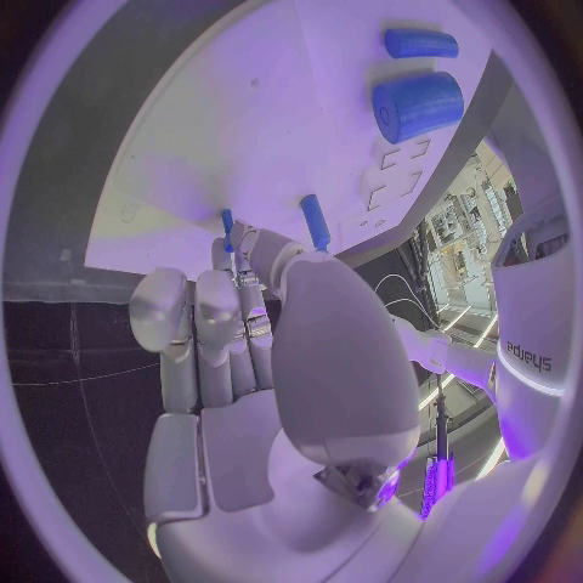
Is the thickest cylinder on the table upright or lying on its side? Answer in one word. Lying
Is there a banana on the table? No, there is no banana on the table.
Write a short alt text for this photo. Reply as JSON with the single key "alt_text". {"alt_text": "Fisheye view from a robot's wrist of its pale hand reaching toward blue cylinders on a white table"}
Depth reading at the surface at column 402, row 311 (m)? That's 0.655 m.
